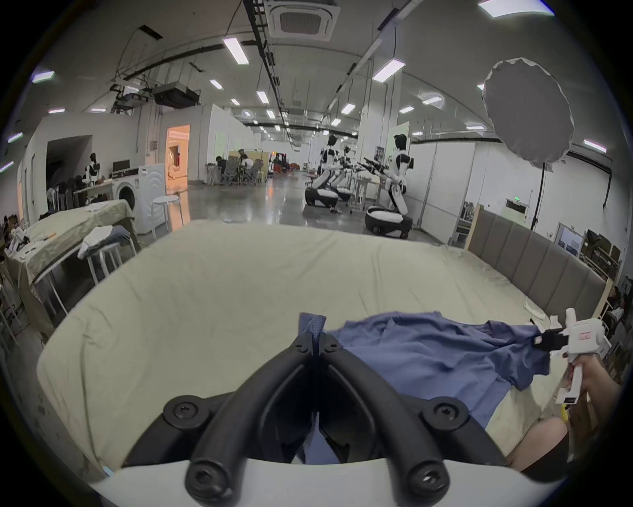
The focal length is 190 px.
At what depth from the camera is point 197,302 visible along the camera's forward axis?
0.407 meters

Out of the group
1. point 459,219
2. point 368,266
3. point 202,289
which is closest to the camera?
point 202,289

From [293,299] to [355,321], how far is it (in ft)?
0.554

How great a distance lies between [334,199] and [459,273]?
3399 millimetres

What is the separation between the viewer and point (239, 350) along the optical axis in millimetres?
317

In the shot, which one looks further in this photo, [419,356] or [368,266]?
[368,266]

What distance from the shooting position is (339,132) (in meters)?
6.984

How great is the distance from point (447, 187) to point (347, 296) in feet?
10.695

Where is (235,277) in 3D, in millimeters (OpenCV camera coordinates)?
(-248, 72, 535)

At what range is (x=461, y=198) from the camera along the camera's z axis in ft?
7.461

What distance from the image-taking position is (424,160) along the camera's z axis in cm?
320.1

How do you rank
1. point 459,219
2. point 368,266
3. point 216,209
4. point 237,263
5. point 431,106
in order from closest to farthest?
point 237,263 → point 368,266 → point 459,219 → point 216,209 → point 431,106

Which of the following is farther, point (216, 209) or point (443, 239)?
point (216, 209)

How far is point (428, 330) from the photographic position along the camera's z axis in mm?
378

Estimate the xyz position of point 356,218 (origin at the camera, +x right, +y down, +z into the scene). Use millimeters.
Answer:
(788, -711, 3572)

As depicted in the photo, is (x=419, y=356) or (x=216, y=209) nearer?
(x=419, y=356)

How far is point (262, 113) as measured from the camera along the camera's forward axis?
21.165 feet

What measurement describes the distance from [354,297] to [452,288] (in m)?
0.457

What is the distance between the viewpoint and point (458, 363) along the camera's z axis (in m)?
0.275

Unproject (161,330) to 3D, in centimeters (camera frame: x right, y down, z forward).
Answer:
(-34.6, 17.0, 29.9)

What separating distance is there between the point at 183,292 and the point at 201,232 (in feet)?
1.636

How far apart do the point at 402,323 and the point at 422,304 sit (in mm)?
173

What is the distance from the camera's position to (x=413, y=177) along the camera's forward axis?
3.648 meters
